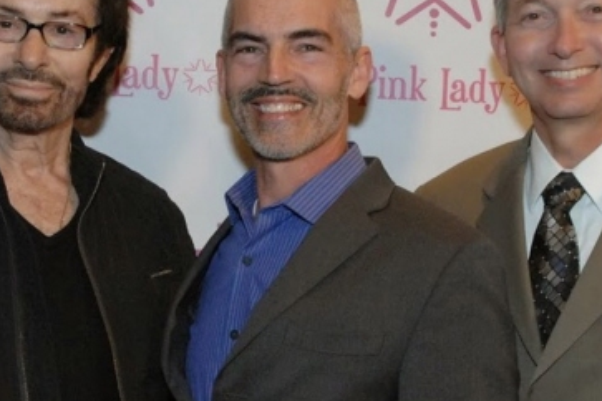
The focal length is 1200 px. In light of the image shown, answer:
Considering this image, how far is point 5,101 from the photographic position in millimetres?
2252

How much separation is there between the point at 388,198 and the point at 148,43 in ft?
3.36

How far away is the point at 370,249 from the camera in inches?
79.7

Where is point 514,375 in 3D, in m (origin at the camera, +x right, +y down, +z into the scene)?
(0.35, 0.29, 1.95)

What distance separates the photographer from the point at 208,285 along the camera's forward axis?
2246 mm

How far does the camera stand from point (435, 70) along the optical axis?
9.59 ft

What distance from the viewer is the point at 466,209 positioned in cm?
239

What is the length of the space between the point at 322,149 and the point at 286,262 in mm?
250

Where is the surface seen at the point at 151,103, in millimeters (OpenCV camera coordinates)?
(-361, -235, 2910)

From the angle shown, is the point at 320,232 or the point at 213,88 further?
the point at 213,88

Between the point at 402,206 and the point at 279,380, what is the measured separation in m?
0.38

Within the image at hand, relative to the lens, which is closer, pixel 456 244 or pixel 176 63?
pixel 456 244

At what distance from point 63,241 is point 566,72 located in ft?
3.27

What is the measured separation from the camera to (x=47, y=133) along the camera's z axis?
2355mm

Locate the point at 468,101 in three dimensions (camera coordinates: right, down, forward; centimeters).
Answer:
(41, -24, 293)

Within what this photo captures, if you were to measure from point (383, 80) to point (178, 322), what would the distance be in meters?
0.98

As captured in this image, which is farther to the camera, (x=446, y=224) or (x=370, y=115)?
(x=370, y=115)

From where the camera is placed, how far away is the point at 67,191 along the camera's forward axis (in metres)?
2.40

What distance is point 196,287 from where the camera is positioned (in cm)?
224

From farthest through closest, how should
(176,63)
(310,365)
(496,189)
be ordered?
1. (176,63)
2. (496,189)
3. (310,365)

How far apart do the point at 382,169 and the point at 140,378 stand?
23.8 inches

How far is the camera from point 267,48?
2202mm

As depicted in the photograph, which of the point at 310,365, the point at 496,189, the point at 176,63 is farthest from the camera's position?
the point at 176,63
